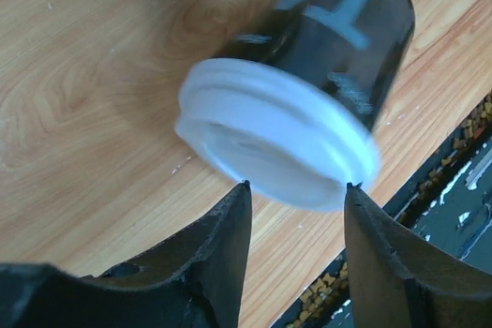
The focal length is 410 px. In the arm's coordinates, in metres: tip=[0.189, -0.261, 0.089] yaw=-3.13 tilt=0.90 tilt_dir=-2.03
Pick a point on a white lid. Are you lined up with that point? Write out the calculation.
White lid: at (265, 126)
Spot straight below the gripper: (274, 183)
Offset right in the picture ≈ -0.015 m
Offset up in the picture ≈ 0.024 m
Picture right, in the arm's axes = (cos(yaw), sin(yaw)) = (cos(-3.13), sin(-3.13)) = (-1.000, -0.012)
Picture up, in the arm's axes = (-sin(yaw), cos(yaw)) = (0.012, -1.000)
Move = offset right * picture right + offset up * picture up = -0.015 * (-1.000, -0.012) + 0.024 * (0.012, -1.000) = (0.015, -0.024) m
New position = tip + move = (0.189, -0.261) + (0.015, -0.024) = (0.204, -0.285) m
Length of the move = sqrt(0.015^2 + (-0.024)^2) = 0.028 m
Lined up (within 0.02 m)? 0.028 >= 0.02, so no
